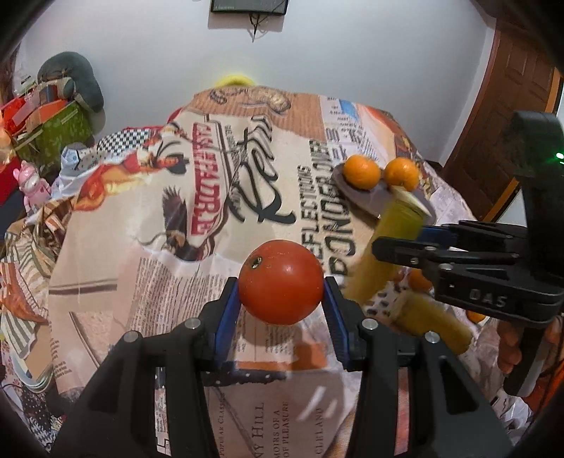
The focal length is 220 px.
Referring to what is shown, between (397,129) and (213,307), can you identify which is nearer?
(213,307)

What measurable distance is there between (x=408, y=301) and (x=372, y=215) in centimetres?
13.4

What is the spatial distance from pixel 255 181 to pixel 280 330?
0.200m

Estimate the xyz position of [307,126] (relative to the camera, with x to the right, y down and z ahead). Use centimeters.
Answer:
(5.9, -24.1, 47.8)

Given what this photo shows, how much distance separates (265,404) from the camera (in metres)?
0.128

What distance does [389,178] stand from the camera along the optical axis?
0.347 meters

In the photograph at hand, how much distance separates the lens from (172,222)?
8.68 inches

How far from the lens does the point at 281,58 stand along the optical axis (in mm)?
989

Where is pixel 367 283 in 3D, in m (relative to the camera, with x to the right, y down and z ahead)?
(0.072, 0.048, 0.170)

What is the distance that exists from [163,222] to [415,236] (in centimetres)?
24.6

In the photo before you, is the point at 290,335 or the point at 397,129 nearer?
the point at 290,335

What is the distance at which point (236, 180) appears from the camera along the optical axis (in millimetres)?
268

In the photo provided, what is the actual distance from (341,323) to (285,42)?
1.381 metres

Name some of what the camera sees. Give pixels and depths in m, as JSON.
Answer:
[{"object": "tomato", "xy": [281, 282], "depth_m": 0.102}]

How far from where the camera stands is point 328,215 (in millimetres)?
285

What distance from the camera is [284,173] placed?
0.340m

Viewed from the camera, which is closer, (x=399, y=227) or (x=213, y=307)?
(x=213, y=307)

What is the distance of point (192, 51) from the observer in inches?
32.85
